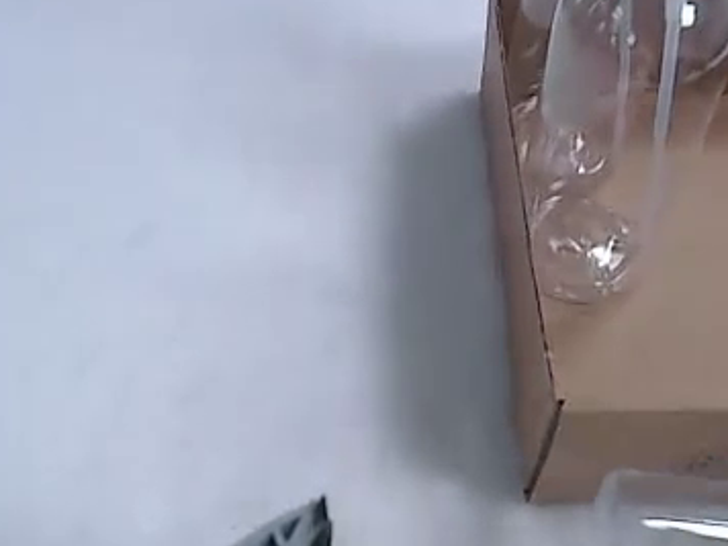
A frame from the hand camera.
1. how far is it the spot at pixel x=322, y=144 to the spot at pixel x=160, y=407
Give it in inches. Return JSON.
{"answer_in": 3.8}
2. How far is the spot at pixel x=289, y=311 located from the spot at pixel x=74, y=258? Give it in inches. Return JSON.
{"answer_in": 2.5}
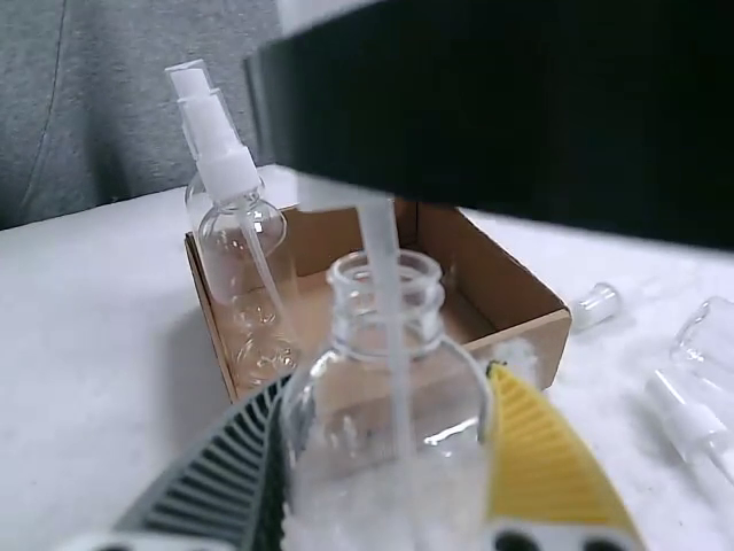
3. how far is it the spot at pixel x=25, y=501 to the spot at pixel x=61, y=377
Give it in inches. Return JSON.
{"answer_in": 2.9}
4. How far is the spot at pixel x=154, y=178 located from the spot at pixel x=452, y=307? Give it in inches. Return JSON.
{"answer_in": 11.5}
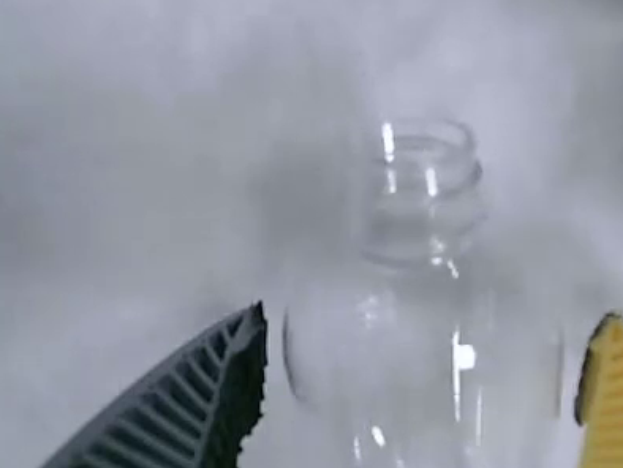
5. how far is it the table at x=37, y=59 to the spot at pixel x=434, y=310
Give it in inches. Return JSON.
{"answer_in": 3.2}
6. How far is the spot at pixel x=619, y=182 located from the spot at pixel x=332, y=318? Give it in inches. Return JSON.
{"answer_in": 2.2}
